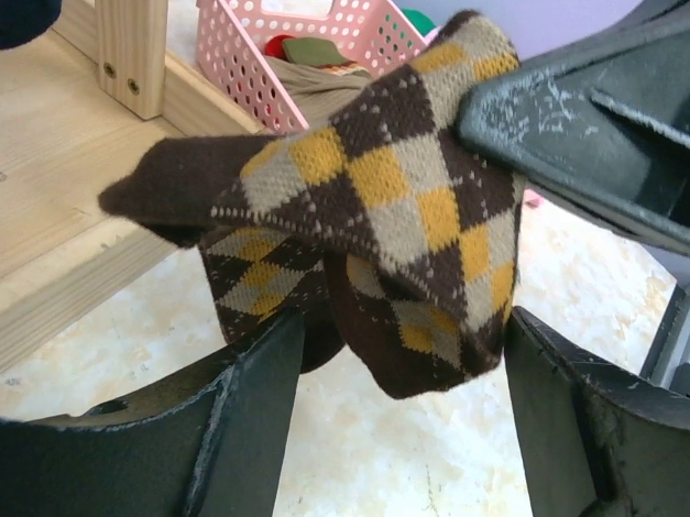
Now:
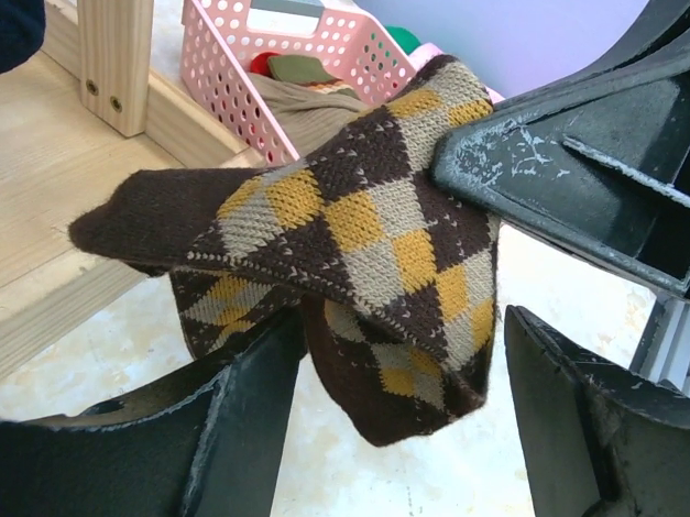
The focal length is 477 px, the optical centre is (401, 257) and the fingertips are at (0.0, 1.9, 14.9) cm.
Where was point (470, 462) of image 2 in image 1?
[488, 441]
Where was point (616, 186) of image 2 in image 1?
[646, 145]
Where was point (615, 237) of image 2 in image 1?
[645, 196]
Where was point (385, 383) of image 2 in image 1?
[404, 339]
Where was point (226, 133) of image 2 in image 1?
[242, 114]
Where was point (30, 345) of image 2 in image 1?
[55, 321]
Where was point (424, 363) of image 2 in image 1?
[443, 322]
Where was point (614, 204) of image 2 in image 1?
[644, 163]
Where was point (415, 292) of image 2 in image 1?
[439, 251]
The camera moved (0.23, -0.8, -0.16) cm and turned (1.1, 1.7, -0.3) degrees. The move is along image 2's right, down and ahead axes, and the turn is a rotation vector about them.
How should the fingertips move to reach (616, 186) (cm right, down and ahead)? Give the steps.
Same point in image 1: (646, 145)
Lens distortion: small
Corrected for the turn = (646, 145) rotated by (-1.1, -1.7, 0.3) degrees = (628, 157)
Parallax in y = 157 - 186 = -29 px
Pixels from centre = 157 - 257 = -100 px
Depth = (focal length * move down - pixels from centre * move ahead) / parallax = (477 * (-0.8) - (-100) * (-0.16)) / (-29) = (-381.6 - 16) / (-29) = -397.6 / (-29) = 13.7 cm
Right of the camera = (x - centre x) * depth / focal length = (616 - 401) * 13.7 / 477 = 6.2 cm
Down from the camera = (y - centre y) * depth / focal length = (186 - 257) * 13.7 / 477 = -2.0 cm
From the fingertips = (right, down, depth) - fingertips = (6.2, -2.0, 13.7) - (0.0, 1.9, 14.9) = (6.2, -3.9, -1.2) cm
Between the fingers? no
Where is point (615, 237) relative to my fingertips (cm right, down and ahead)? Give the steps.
Same point in image 1: (645, 196)
Lens distortion: small
Corrected for the turn = (645, 196) rotated by (-1.1, -1.7, 0.3) degrees = (627, 207)
Parallax in y = 207 - 237 = -30 px
Pixels from centre = 207 - 257 = -50 px
Depth = (focal length * move down - pixels from centre * move ahead) / parallax = (477 * (-0.8) - (-50) * (-0.16)) / (-30) = (-381.6 - 8) / (-30) = -389.6 / (-30) = 13.0 cm
Right of the camera = (x - centre x) * depth / focal length = (615 - 401) * 13.0 / 477 = 5.8 cm
Down from the camera = (y - centre y) * depth / focal length = (237 - 257) * 13.0 / 477 = -0.5 cm
From the fingertips = (right, down, depth) - fingertips = (5.8, -0.5, 13.0) - (0.0, 1.9, 14.9) = (5.8, -2.4, -1.9) cm
Between the fingers? no
